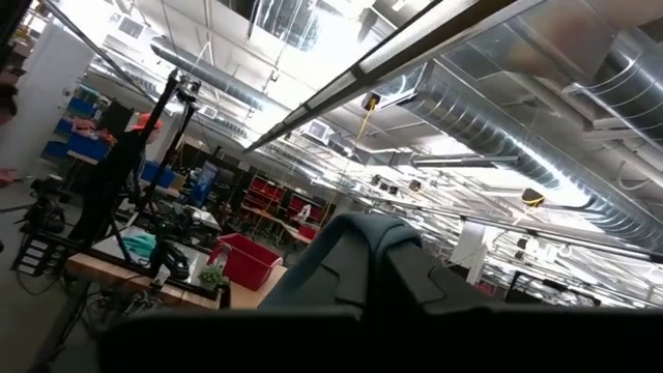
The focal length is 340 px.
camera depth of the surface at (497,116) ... 264.0 cm.
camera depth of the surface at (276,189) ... 465.9 cm.
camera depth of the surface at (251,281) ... 213.3 cm.
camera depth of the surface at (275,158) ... 465.7 cm.
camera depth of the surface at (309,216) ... 469.8 cm.
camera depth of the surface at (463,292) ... 6.2 cm.
